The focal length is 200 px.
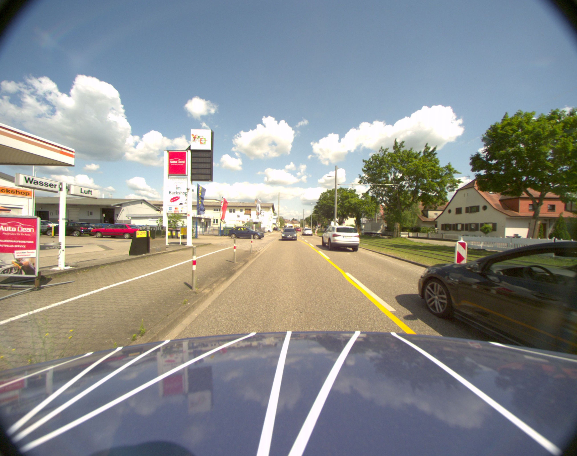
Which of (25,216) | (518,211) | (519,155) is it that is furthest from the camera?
(518,211)

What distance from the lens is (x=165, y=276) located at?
20.2 feet

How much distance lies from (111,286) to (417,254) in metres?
15.5

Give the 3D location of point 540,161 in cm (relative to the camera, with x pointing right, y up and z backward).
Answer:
(1439, 396, -1163)

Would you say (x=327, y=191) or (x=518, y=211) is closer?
(x=518, y=211)

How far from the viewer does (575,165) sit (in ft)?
34.8

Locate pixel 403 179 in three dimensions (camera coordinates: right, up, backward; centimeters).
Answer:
(1785, 789, -3174)

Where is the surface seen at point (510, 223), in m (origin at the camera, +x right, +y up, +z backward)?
(29.90, 0.97, -27.44)

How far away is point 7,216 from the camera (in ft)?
53.5

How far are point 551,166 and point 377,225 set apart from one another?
25055 mm

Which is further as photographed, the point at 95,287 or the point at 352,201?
the point at 352,201

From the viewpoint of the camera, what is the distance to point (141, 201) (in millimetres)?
47238

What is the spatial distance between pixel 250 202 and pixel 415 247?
50.6 meters

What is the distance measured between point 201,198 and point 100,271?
53.5 ft

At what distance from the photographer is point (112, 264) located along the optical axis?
7.09 m

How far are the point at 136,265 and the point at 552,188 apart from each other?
22040mm

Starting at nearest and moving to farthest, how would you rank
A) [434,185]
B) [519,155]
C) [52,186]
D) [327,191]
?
[52,186] → [519,155] → [434,185] → [327,191]

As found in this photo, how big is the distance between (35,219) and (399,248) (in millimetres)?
31779

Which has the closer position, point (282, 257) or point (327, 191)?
point (282, 257)

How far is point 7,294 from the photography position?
400cm

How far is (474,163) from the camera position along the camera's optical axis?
14.8 metres

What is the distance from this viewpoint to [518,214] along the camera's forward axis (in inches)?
1066

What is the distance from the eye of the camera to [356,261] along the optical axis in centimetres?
959
